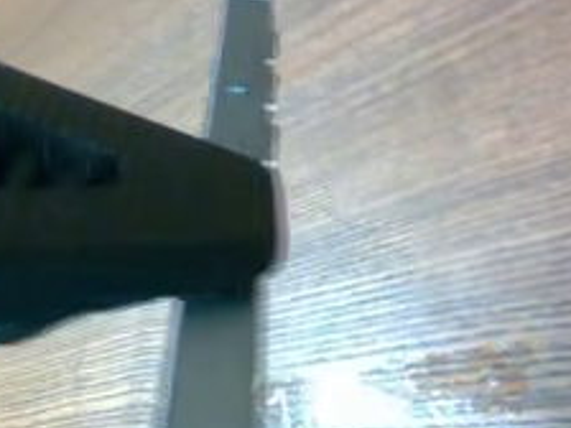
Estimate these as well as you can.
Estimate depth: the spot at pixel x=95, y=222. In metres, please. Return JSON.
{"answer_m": 0.065}
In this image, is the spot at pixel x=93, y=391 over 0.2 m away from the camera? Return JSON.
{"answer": true}
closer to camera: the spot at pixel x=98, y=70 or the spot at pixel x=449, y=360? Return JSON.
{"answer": "spot at pixel x=449, y=360"}
